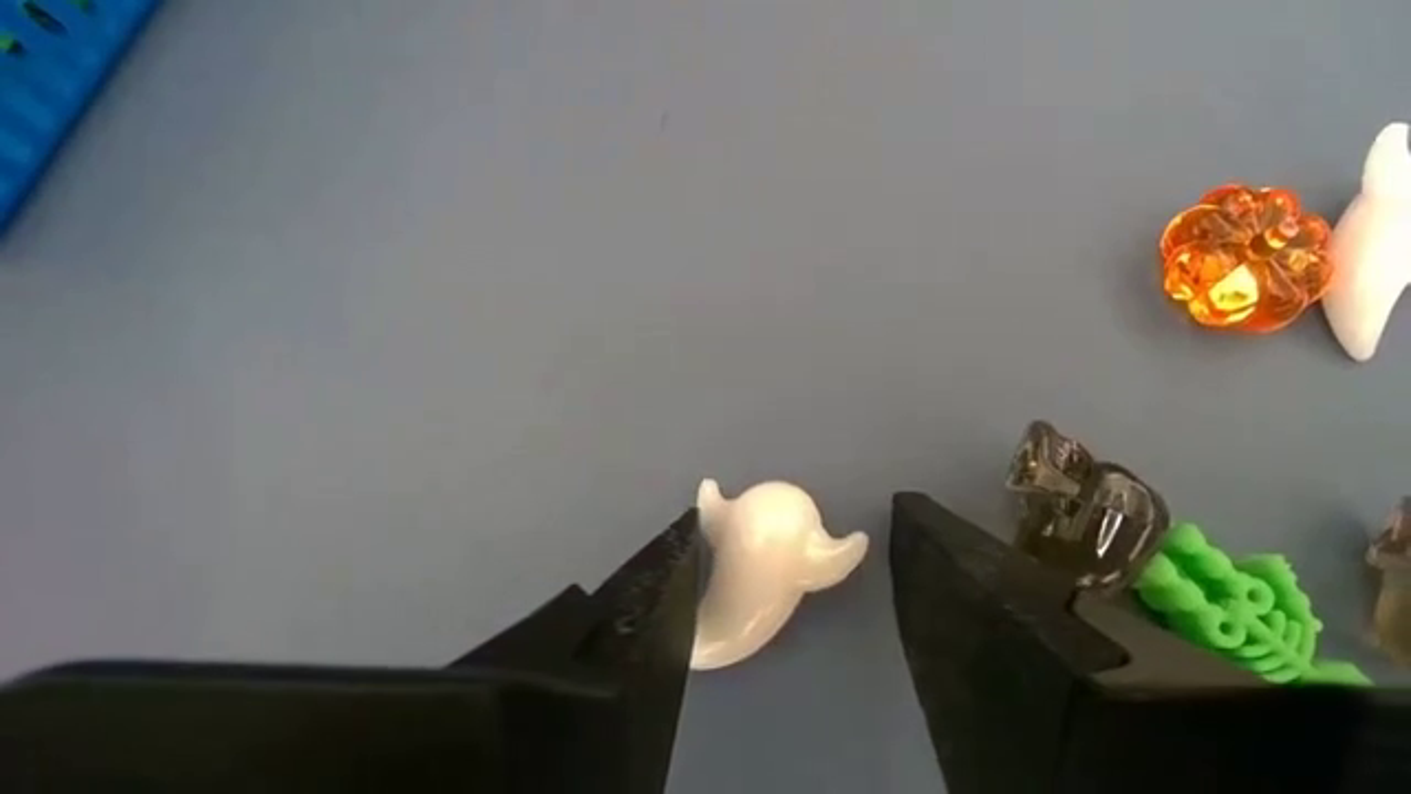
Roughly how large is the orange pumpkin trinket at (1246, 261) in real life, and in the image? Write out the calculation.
True span ≈ 2.3 cm
Edge pixels: (1246, 188), (1246, 329)
Apparent span = 329 − 188 = 141 px
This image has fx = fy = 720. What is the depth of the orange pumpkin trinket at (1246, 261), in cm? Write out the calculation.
Depth = focal length × true span / apparent span = 720 × 2.3 / 141 = 11.7 cm
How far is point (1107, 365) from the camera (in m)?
0.116
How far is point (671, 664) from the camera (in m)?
0.082
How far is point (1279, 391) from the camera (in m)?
0.114
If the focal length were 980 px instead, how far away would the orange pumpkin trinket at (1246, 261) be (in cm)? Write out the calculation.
Depth = focal length × true span / apparent span = 980 × 2.3 / 141 = 16.0 cm
